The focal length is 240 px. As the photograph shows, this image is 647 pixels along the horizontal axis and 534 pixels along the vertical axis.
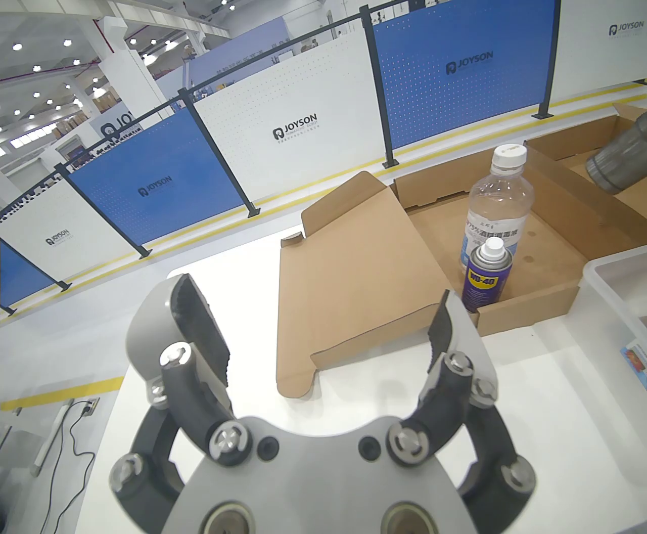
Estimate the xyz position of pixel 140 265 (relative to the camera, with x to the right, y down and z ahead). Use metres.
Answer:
(-1.961, -0.123, 2.627)

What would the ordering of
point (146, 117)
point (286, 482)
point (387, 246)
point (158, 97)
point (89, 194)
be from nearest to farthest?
point (286, 482), point (387, 246), point (146, 117), point (89, 194), point (158, 97)

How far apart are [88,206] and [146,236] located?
2.013 ft

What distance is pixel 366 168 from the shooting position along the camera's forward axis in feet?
7.749

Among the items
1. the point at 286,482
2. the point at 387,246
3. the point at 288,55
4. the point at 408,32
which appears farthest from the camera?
the point at 288,55

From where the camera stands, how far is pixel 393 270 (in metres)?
0.354

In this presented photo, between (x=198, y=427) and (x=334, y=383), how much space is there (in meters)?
0.285

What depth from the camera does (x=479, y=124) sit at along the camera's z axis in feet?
7.319

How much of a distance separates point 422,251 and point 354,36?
2.195 metres

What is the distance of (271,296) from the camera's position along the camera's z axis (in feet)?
1.555

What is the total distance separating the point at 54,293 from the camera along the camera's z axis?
305.8 centimetres

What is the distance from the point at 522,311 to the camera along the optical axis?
0.267 meters

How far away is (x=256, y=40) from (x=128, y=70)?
140.5 cm

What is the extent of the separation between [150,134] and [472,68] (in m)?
2.757

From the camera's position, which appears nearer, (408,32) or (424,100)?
(408,32)

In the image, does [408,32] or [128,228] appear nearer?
[408,32]

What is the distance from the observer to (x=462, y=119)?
2.136m

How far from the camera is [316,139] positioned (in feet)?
7.109

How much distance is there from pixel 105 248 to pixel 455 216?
372.2cm

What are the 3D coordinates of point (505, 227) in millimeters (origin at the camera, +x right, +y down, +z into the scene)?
(213, -56, 267)

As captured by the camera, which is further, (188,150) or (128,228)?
(128,228)

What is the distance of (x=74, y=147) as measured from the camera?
2.598 m

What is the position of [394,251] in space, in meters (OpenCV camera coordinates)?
(0.118, -0.039, 0.373)
